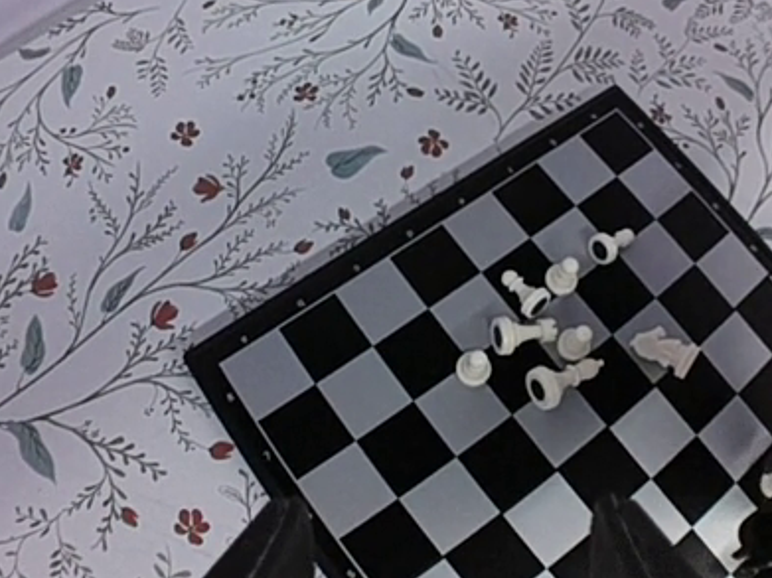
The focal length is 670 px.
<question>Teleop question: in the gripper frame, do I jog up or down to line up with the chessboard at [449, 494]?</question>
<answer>down</answer>
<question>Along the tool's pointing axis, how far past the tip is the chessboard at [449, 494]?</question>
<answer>12.7 cm</answer>
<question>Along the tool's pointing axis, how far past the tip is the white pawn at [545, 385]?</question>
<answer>15.6 cm</answer>
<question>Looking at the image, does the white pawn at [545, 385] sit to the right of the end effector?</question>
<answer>yep</answer>
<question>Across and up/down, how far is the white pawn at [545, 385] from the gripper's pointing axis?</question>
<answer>right by 4.0 cm, down by 11.1 cm</answer>
